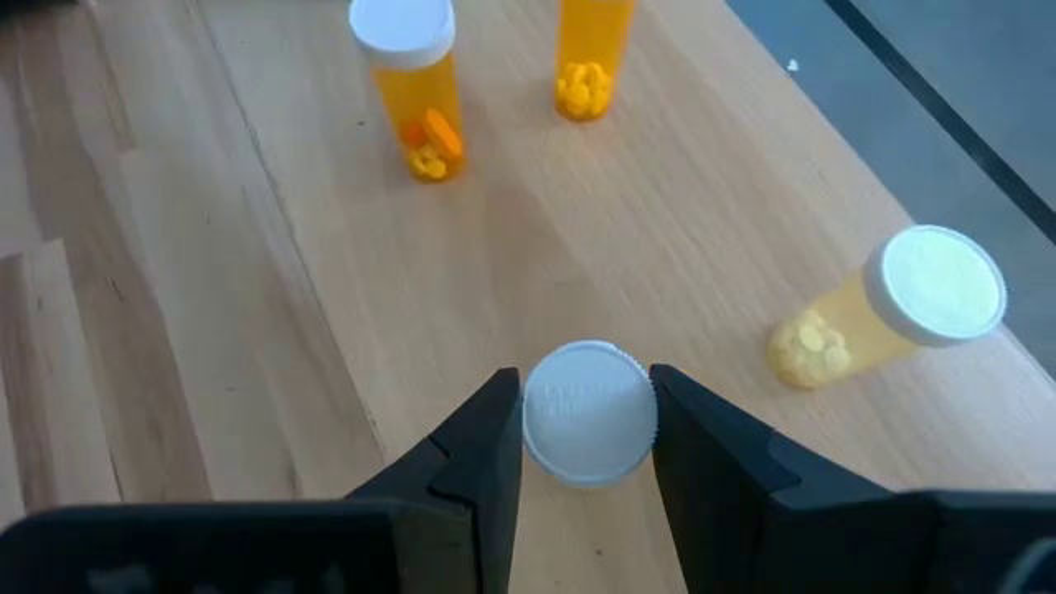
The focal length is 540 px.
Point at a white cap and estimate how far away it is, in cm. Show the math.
Position in the image: (588, 386)
Opposite edges: (589, 340), (589, 485)
Span in pixels = 485 - 340 = 145 px
True span: about 2.6 cm
Depth = focal length * true span / span in pixels = 540 * 2.6 / 145 = 9.7 cm
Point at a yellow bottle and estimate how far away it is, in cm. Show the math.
Position in the image: (599, 40)
Opposite edges: (558, 56), (621, 61)
Span in pixels = sqrt((621 - 558)^2 + (61 - 56)^2) = 63 px
True span: about 2.1 cm
Depth = focal length * true span / span in pixels = 540 * 2.1 / 63 = 18.0 cm
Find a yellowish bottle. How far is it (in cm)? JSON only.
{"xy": [921, 297], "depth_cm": 11.1}
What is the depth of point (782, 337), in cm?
16.3
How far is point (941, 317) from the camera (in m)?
0.109
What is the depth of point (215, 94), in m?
0.378
